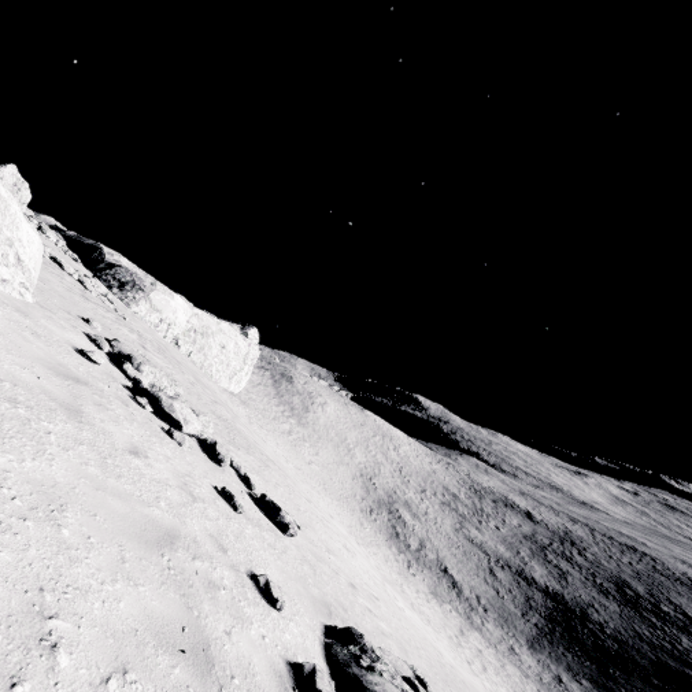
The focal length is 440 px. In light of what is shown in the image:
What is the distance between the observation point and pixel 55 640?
284cm

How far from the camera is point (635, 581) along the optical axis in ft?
210

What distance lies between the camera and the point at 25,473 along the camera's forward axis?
413 centimetres

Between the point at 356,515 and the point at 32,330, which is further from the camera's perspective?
the point at 356,515

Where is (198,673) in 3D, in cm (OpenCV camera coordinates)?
(-118, 260, 369)

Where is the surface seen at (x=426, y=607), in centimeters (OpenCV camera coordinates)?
(602, 1933, 3405)

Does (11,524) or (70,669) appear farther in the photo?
(11,524)

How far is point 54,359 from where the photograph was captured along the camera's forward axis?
26.3 ft

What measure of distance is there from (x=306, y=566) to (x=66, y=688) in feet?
26.2

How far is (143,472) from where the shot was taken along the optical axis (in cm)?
666

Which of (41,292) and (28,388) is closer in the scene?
(28,388)

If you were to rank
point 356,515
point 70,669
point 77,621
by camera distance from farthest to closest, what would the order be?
point 356,515 > point 77,621 > point 70,669

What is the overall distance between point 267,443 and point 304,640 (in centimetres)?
3542

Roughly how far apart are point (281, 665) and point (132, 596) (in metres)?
2.03

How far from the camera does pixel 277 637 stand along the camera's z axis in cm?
546

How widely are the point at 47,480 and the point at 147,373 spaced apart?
8.42 m

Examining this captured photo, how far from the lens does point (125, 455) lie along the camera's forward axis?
6.66 m

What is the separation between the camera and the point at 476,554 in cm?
5460

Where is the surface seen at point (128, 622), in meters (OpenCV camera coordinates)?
(-1.67, 2.12, 3.53)

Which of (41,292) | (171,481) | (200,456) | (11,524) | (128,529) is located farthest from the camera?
(41,292)

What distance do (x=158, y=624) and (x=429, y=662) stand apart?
12.0m

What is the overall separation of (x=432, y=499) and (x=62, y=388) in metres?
64.5

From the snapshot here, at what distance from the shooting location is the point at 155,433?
9.12 metres
